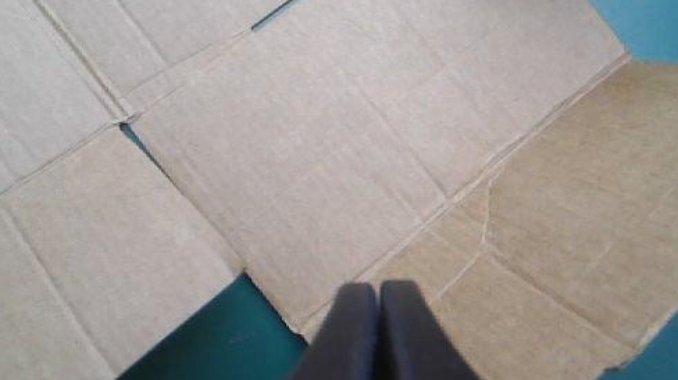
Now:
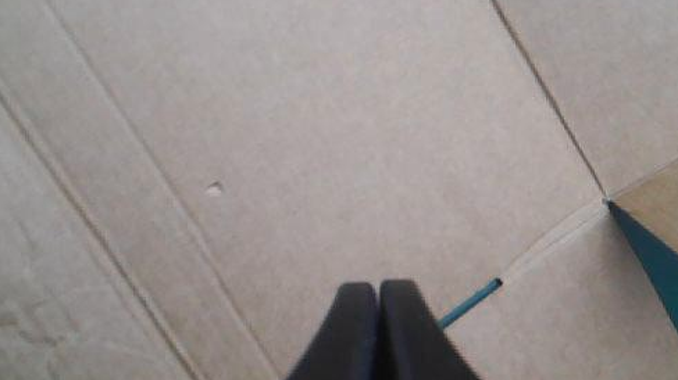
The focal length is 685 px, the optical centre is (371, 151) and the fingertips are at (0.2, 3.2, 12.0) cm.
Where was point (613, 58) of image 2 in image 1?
out of view
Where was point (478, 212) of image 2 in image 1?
out of view
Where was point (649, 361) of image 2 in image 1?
[546, 17]
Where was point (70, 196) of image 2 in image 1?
out of view
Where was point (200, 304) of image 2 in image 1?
out of view
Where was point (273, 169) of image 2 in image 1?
out of view
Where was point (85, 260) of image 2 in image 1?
out of view
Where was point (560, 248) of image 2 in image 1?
out of view
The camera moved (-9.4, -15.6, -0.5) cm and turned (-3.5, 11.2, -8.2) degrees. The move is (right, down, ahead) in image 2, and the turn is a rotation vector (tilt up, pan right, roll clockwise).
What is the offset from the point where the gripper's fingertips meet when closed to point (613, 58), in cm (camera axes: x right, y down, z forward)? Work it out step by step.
Same point in image 1: out of view, so can't triangulate
Depth by eye ~ 29.5 cm
Right of the camera = (x - centre x) * depth / focal length = (613 - 371) * 29.5 / 685 = 10.4 cm
Down from the camera = (y - centre y) * depth / focal length = (58 - 151) * 29.5 / 685 = -4.0 cm
From the fingertips = (right, down, depth) - fingertips = (10.4, -4.0, 29.5) - (0.2, 3.2, 12.0) = (10.2, -7.2, 17.5) cm
Between the fingers? no
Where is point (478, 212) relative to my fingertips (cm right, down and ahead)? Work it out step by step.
Same point in image 1: out of view, so can't triangulate
Depth by eye ~ 27.3 cm
Right of the camera = (x - centre x) * depth / focal length = (478 - 371) * 27.3 / 685 = 4.3 cm
Down from the camera = (y - centre y) * depth / focal length = (212 - 151) * 27.3 / 685 = 2.4 cm
From the fingertips = (right, down, depth) - fingertips = (4.3, 2.4, 27.3) - (0.2, 3.2, 12.0) = (4.1, -0.8, 15.3) cm
Between the fingers? no
